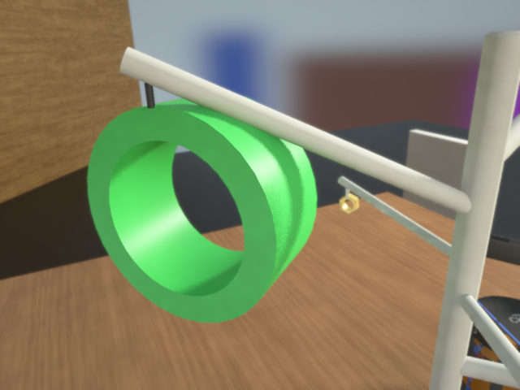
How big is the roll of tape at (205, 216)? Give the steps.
Real span ≈ 10.8 cm
Edges: (89, 167), (295, 255)
Span in the image = √((295 − 89)² + (255 − 167)²) = 224 px
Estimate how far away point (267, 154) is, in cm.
16.5
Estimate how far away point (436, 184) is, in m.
0.190
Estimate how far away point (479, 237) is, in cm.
19.9
